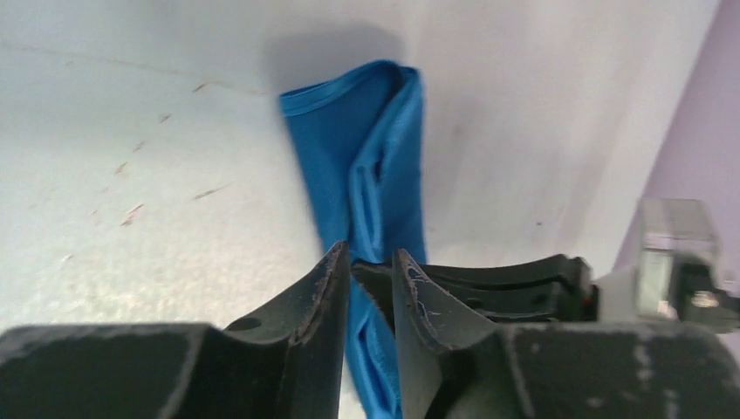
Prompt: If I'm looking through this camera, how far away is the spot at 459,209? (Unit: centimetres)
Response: 31.1 centimeters.

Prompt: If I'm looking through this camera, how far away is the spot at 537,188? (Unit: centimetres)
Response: 38.9 centimeters.

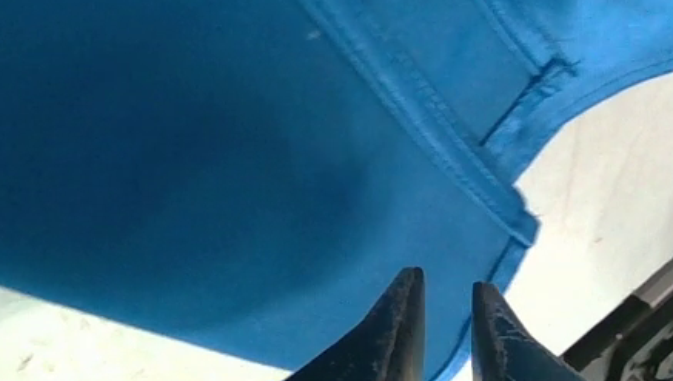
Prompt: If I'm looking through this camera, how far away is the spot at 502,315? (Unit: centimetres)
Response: 11.2 centimeters.

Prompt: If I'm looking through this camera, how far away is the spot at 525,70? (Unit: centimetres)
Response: 16.7 centimeters.

